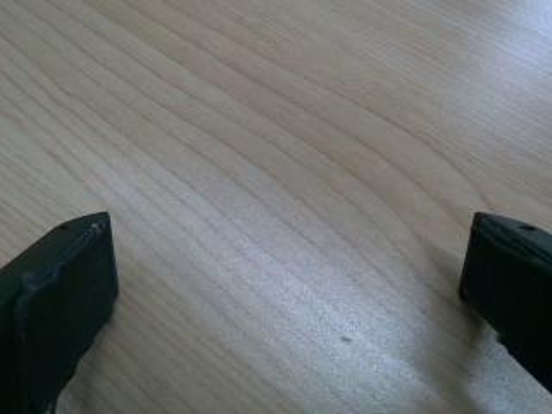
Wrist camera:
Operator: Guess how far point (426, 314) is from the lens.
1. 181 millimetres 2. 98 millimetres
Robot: 2.
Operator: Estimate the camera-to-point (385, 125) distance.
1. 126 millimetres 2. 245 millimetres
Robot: 1.
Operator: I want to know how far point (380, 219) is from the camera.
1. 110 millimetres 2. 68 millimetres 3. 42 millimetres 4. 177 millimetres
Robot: 1.
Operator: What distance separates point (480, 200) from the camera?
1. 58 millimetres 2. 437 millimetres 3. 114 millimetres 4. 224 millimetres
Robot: 3.
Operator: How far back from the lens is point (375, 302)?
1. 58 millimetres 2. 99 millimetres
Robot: 2.
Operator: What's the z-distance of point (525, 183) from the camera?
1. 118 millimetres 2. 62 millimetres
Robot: 1.
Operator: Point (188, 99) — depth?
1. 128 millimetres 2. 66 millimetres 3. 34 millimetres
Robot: 1.
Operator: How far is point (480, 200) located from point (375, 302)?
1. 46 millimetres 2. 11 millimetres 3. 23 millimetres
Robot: 1.
